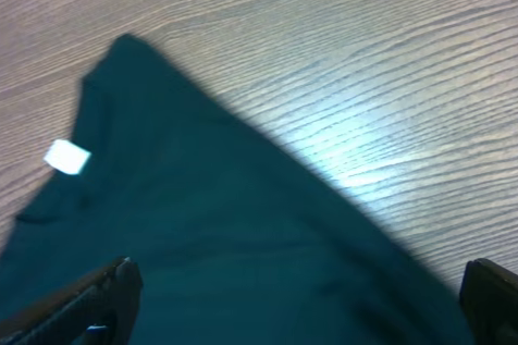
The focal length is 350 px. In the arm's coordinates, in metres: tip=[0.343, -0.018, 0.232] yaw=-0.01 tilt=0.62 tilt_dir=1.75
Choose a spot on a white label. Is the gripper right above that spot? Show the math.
White label: pixel (68, 158)
Going straight down, the gripper lands at: (335, 229)
Gap right in the image: about -0.295 m
Gap up in the image: about 0.073 m
Image right, in the arm's axes = (cos(yaw), sin(yaw)) = (cos(-0.01), sin(-0.01)) = (1.000, -0.010)
Image up, in the arm's axes = (-sin(yaw), cos(yaw)) = (0.010, 1.000)
Move = gap right * image right + gap up * image up = -0.295 * (1.000, -0.010) + 0.073 * (0.010, 1.000) = (-0.294, 0.076) m
Target = tip + move = (0.343, -0.018) + (-0.294, 0.076) = (0.049, 0.058) m
Length of the move = sqrt((-0.294)^2 + 0.076^2) = 0.304 m
Lined up (within 0.02 m)? 0.304 >= 0.02, so no
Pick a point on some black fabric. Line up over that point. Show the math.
Black fabric: pixel (273, 269)
Going straight down, the gripper lands at: (335, 229)
Gap right in the image: about -0.059 m
Gap up in the image: about -0.037 m
Image right, in the arm's axes = (cos(yaw), sin(yaw)) = (cos(-0.01), sin(-0.01)) = (1.000, -0.010)
Image up, in the arm's axes = (-sin(yaw), cos(yaw)) = (0.010, 1.000)
Move = gap right * image right + gap up * image up = -0.059 * (1.000, -0.010) + (-0.037) * (0.010, 1.000) = (-0.059, -0.036) m
Target = tip + move = (0.343, -0.018) + (-0.059, -0.036) = (0.284, -0.054) m
Length of the move = sqrt((-0.059)^2 + (-0.036)^2) = 0.069 m
Lined up already (within 0.02 m)? 0.069 >= 0.02, so no
